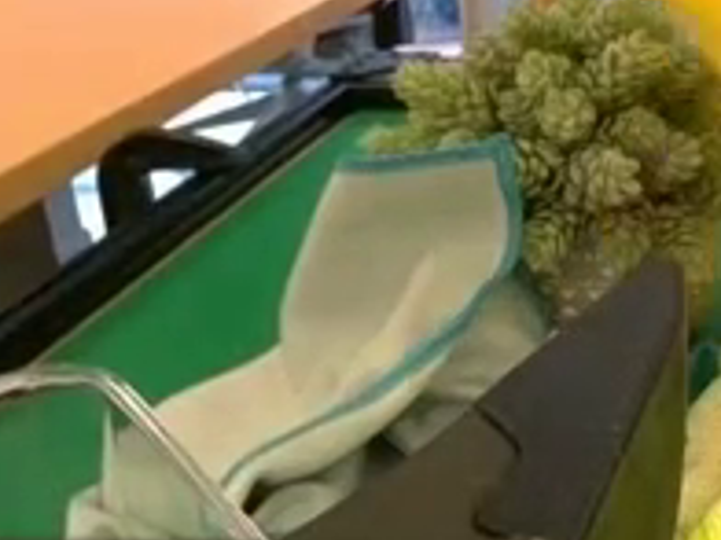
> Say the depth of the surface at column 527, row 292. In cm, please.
43.6 cm
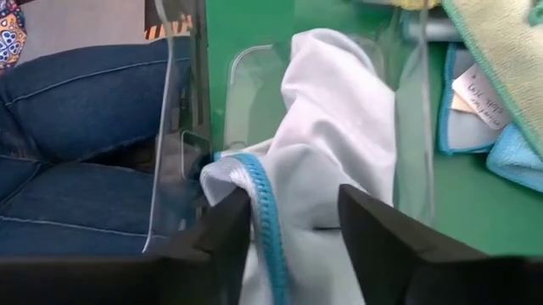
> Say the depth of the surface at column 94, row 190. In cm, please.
41.7 cm
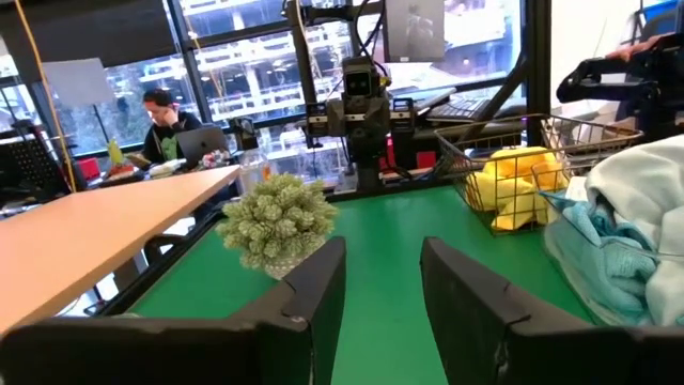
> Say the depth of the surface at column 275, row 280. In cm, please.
49.2 cm
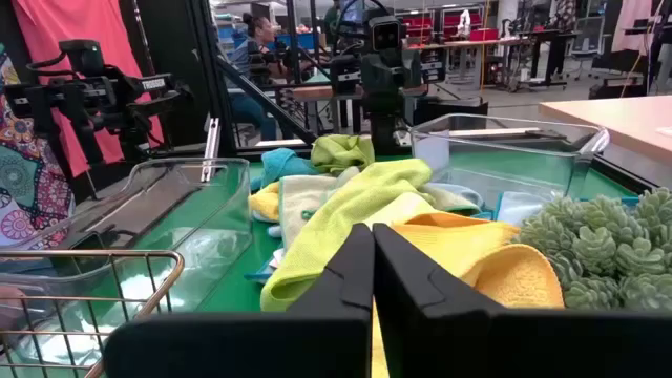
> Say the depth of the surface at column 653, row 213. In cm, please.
18.6 cm
